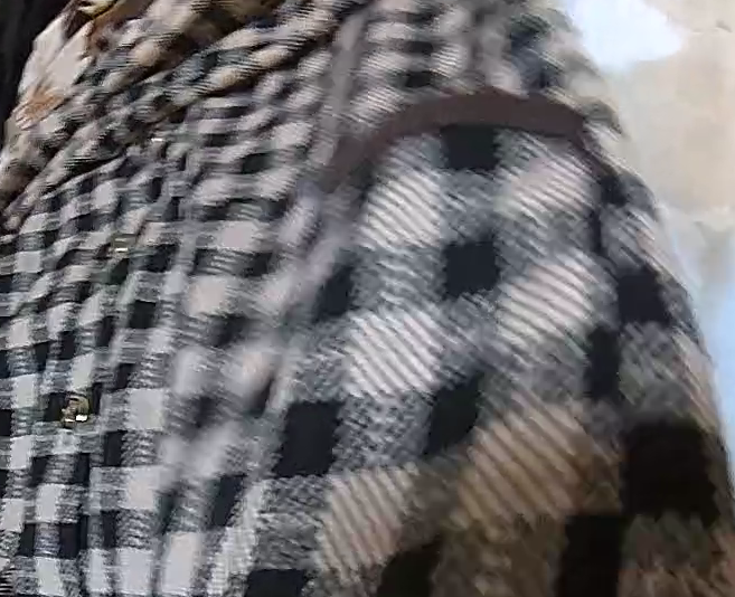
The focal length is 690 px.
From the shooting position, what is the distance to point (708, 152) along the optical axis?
0.518 feet

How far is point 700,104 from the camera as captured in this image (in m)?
0.168

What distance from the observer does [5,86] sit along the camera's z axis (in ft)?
2.312

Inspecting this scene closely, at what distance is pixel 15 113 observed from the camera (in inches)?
28.03

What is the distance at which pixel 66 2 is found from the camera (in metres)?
0.748

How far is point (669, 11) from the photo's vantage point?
19.2cm

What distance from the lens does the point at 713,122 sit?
6.42 inches
